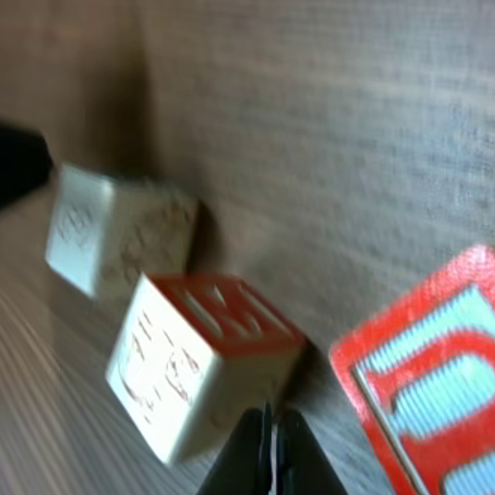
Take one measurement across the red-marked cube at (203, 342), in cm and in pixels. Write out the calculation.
Real span ≈ 4.0 cm
Edges: (122, 400), (263, 300)
Span in the image = √((263 − 122)² + (400 − 300)²) = 173 px
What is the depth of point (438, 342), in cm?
6.3
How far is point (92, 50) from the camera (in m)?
0.194
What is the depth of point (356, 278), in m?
0.107
